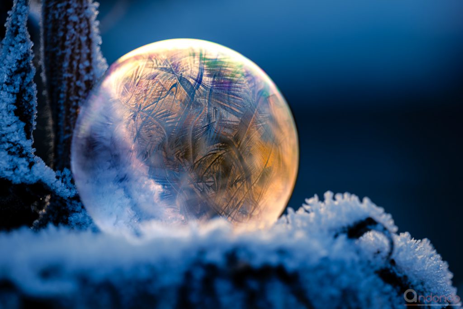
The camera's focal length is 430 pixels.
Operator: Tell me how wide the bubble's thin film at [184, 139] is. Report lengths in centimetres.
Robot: 3.9 centimetres
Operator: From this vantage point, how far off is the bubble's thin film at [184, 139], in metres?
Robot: 0.075 metres
